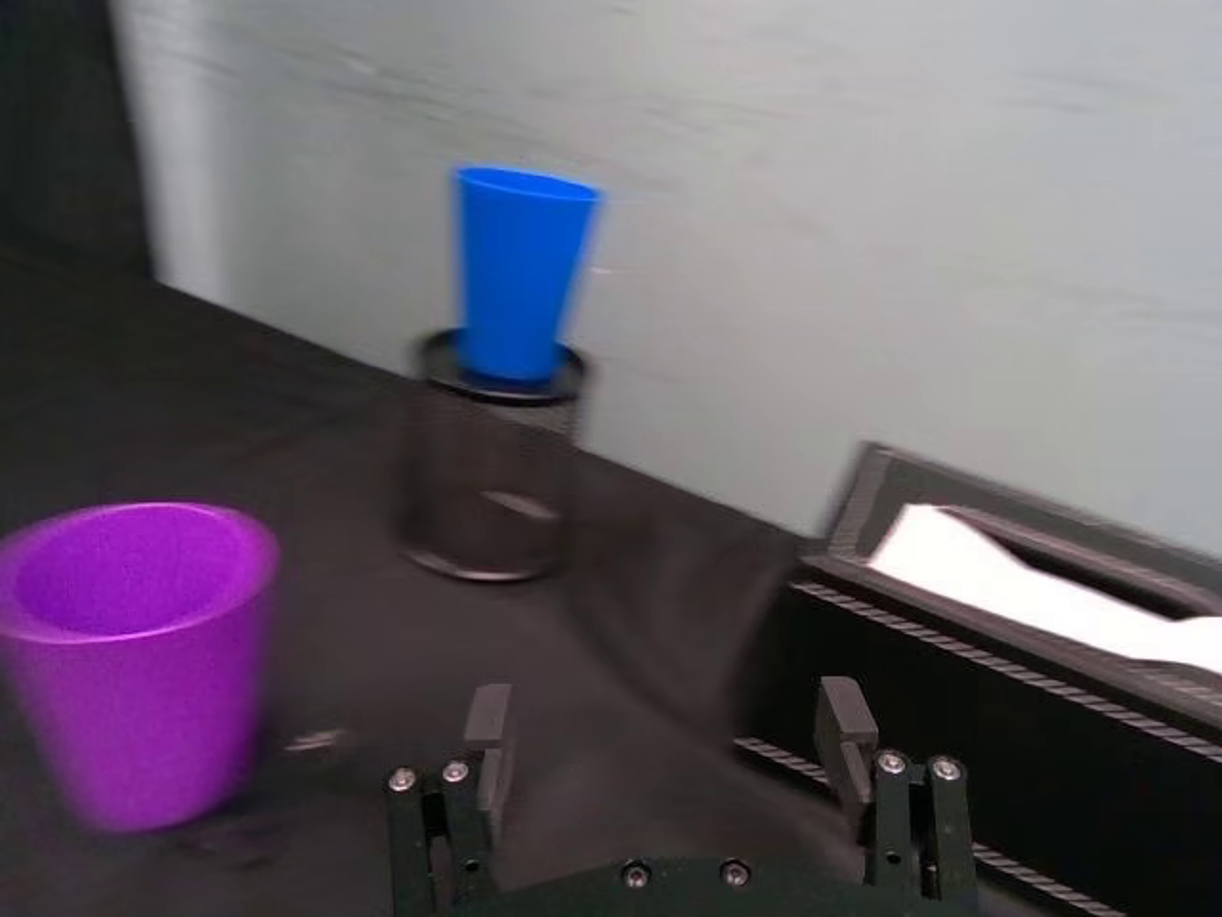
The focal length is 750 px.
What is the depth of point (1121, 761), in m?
0.217
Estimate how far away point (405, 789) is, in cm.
13.6
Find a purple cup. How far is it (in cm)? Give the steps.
Position in the image: (134, 602)
Endpoints: (138, 505), (138, 828)
Size in the image = 828 - 505 = 323 px
Physical size ≈ 9.2 cm
Depth = focal length * physical size / size in the image = 750 * 9.2 / 323 = 21.4 cm
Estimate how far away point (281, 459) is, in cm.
42.2
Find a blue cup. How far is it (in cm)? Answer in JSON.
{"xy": [524, 220], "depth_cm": 29.5}
